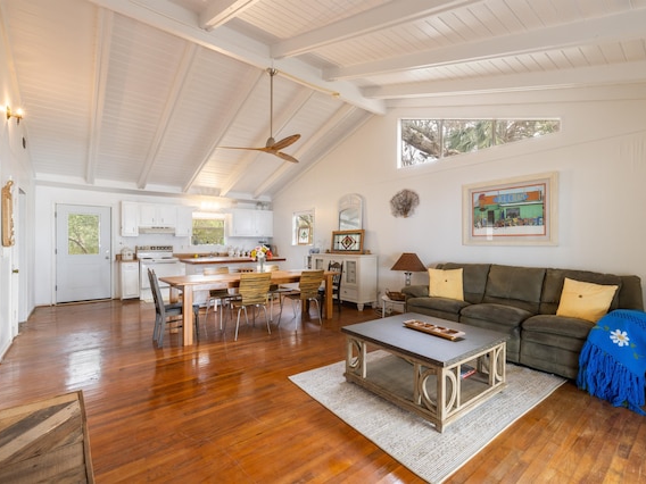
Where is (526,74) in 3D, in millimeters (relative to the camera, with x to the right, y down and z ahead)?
(2220, -1831, 3605)

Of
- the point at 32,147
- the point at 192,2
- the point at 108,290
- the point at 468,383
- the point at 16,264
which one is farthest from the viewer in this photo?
the point at 108,290

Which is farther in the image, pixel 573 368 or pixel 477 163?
pixel 477 163

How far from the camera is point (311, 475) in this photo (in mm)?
1843

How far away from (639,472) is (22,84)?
23.1ft

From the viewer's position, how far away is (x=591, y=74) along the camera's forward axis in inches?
128

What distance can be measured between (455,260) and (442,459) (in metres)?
3.41

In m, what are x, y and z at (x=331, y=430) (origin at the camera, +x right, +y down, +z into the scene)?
(0.06, 1.28, 2.28)

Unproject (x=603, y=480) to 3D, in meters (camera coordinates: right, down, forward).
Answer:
(1.52, 1.29, 1.78)

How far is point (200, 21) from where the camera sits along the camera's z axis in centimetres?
352

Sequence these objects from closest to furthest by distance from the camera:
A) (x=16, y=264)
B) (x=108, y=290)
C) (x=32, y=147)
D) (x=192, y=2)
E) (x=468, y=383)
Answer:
(x=468, y=383) < (x=192, y=2) < (x=16, y=264) < (x=32, y=147) < (x=108, y=290)

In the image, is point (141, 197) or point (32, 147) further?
point (141, 197)

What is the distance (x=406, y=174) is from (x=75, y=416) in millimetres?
5178

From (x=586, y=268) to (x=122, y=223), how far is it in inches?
316

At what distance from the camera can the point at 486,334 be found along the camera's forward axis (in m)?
2.86

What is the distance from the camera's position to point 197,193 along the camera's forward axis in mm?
8072

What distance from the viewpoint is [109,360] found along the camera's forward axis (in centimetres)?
357

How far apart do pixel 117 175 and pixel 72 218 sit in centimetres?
126

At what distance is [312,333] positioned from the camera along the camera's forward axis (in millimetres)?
4558

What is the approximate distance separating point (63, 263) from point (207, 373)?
215 inches

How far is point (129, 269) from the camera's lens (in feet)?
22.9

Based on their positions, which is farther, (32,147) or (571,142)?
(32,147)

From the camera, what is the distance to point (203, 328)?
15.9 feet
